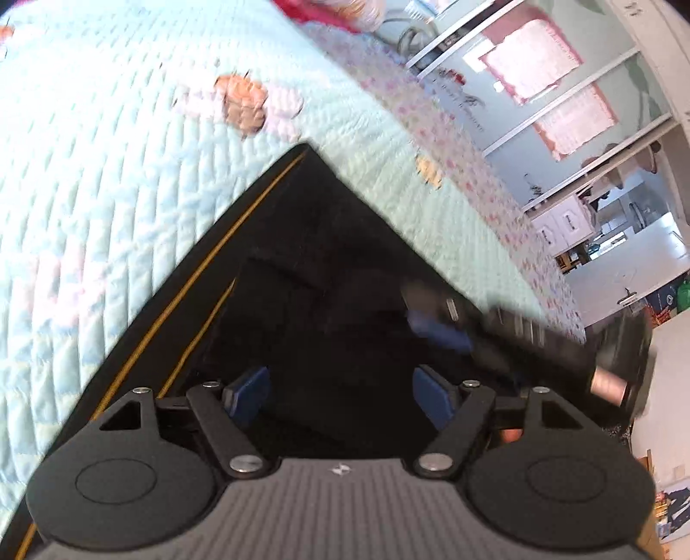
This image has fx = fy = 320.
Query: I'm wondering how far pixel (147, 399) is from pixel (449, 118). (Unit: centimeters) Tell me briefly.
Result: The distance from pixel (449, 118) to pixel (147, 399) is 135.2 cm.
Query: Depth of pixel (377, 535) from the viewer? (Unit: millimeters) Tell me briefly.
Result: The camera is separated from pixel (377, 535) by 43 mm.
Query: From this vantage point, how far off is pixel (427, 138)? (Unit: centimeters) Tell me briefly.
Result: The z-distance from the camera to pixel (427, 138) is 72.3 cm.
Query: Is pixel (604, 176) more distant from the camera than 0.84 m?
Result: Yes.
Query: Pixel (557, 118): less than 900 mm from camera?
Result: No.
